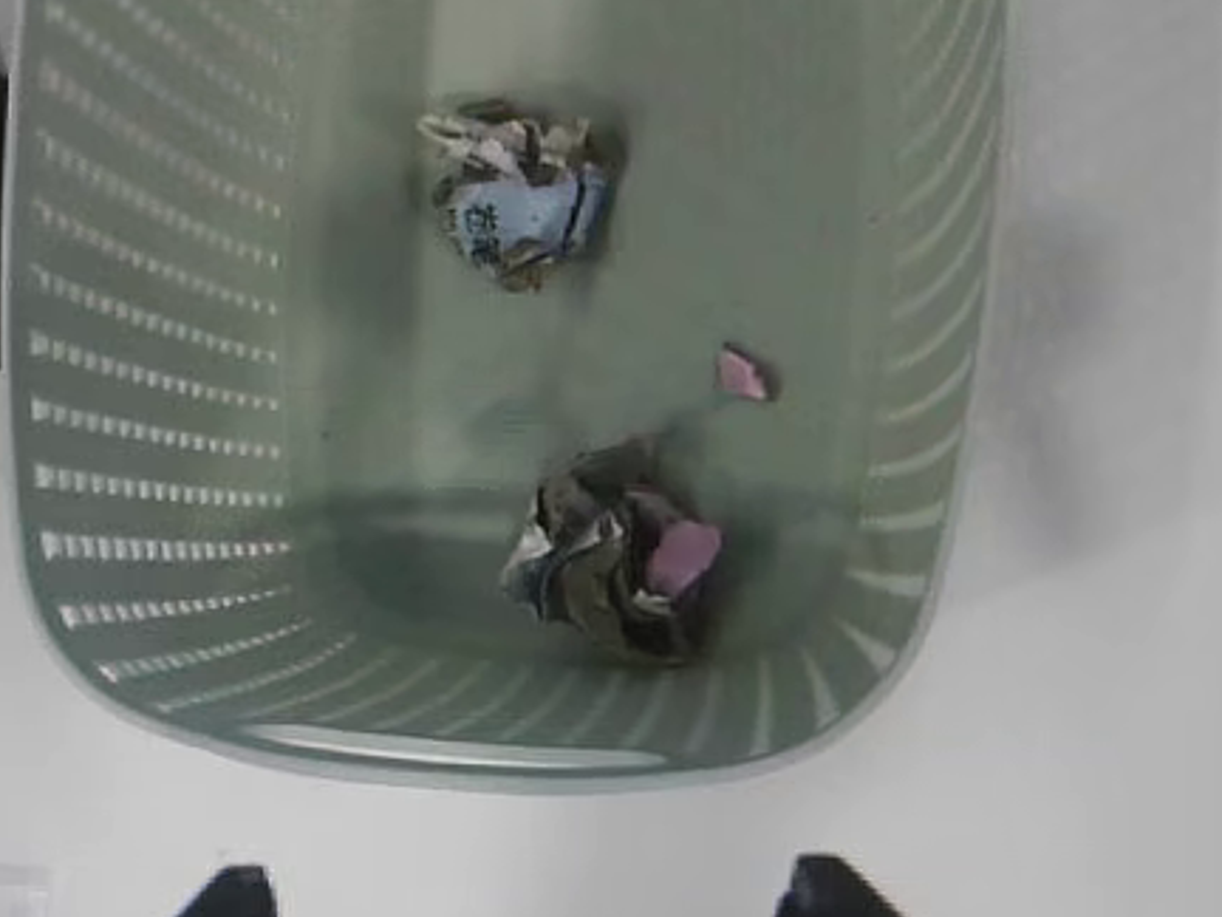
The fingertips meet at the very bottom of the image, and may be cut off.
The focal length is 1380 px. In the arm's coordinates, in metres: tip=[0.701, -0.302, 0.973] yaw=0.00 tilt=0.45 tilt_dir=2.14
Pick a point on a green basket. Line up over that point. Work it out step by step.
Green basket: at (287, 420)
Going straight down, the gripper lands at: (656, 746)
Gap right in the image: about -0.093 m
Gap up in the image: about 0.058 m
Image right, in the arm's axes = (cos(yaw), sin(yaw)) = (cos(0.00), sin(0.00)) = (1.000, 0.000)
Image up, in the arm's axes = (-sin(yaw), cos(yaw)) = (0.000, 1.000)
Move = gap right * image right + gap up * image up = -0.093 * (1.000, 0.000) + 0.058 * (0.000, 1.000) = (-0.093, 0.058) m
Goal = tip + move = (0.701, -0.302) + (-0.093, 0.058) = (0.608, -0.244) m
Distance to move = sqrt((-0.093)^2 + 0.058^2) = 0.110 m
Lined up to begin with (within 0.02 m)? 0.110 >= 0.02, so no
